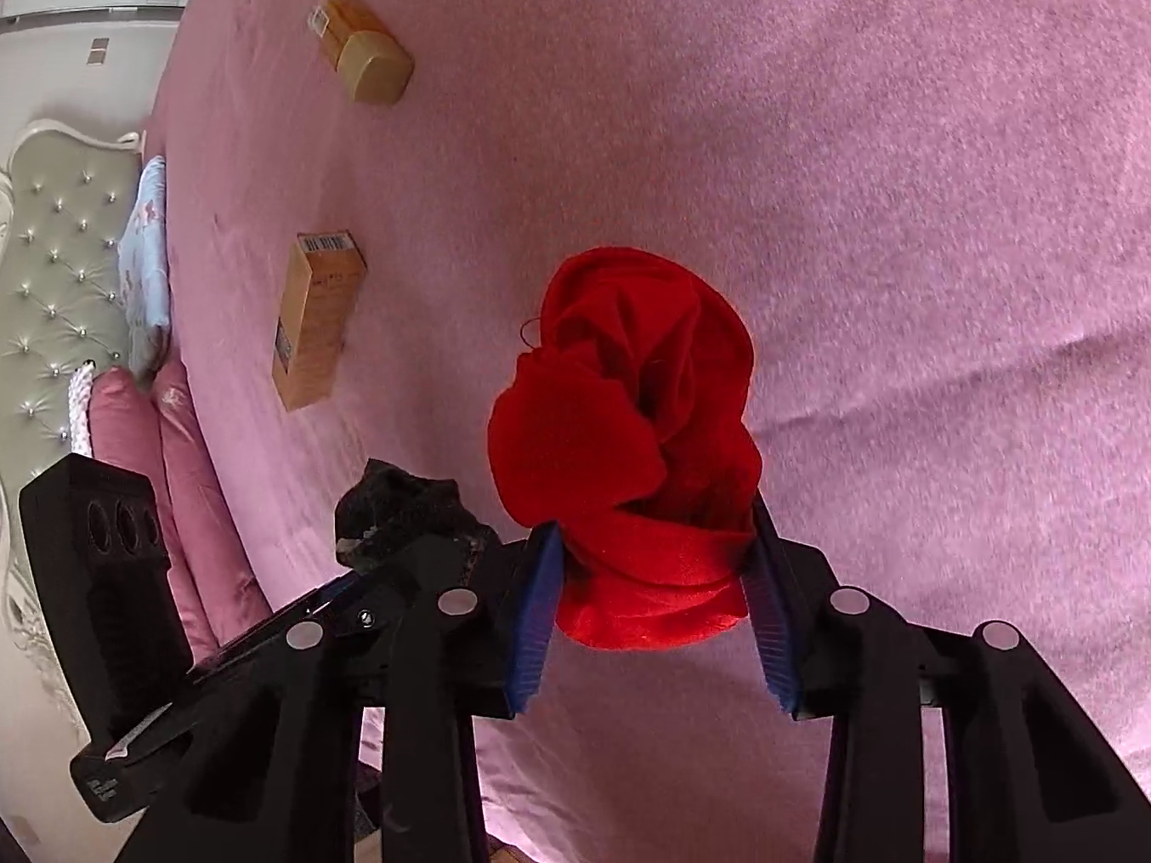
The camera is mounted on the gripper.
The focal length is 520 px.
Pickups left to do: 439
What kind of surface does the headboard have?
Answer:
Tufted, with shiny buttons
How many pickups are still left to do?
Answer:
439 pickups
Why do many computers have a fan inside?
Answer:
The fan moves air through the computer to keep its parts from overheating.
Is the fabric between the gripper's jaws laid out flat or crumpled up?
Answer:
It is crumpled up into a loose bundle.
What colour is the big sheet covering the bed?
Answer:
The sheet is pink.
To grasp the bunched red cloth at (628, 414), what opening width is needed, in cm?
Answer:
5.7
